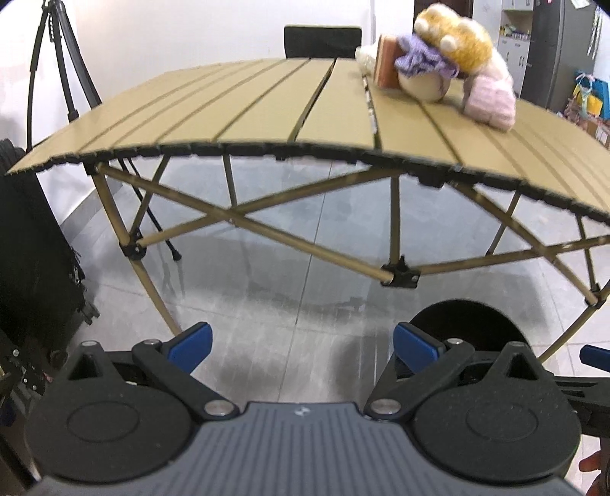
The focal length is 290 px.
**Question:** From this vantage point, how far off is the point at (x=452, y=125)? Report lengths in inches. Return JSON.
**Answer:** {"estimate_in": 8.9}

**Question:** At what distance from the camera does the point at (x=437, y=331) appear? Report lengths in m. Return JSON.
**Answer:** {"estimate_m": 0.385}

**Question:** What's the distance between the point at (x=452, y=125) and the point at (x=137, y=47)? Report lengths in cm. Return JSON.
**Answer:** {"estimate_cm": 234.3}

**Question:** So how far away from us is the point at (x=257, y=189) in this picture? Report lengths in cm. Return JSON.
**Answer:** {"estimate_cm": 103.7}

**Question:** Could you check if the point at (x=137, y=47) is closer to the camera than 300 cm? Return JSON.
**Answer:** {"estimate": true}

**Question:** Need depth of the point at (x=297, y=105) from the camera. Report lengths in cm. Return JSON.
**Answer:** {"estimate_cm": 25.1}

